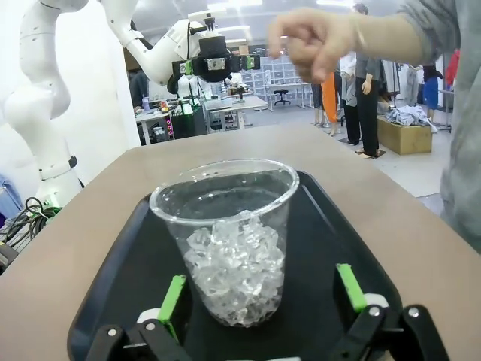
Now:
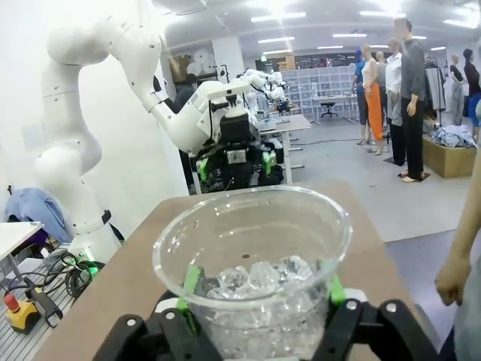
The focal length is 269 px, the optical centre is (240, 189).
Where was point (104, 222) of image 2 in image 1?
[71, 167]
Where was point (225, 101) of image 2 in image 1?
[204, 25]
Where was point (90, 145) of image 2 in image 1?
[61, 90]
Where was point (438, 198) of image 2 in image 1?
[395, 172]
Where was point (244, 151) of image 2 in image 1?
[223, 59]
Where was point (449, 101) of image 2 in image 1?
[404, 88]
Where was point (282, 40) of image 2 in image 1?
[238, 29]
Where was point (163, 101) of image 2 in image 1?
[139, 39]
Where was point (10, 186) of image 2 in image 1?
out of view
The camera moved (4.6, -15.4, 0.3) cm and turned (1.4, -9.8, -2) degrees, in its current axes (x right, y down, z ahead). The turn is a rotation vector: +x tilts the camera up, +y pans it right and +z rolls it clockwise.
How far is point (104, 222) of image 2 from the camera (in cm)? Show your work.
Same point in image 1: (71, 167)
Lens distortion: too large to triangulate
Depth ≈ 71.0 cm
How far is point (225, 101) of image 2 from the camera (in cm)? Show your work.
Same point in image 1: (204, 25)
Lens distortion: too large to triangulate
Depth ≈ 46.2 cm
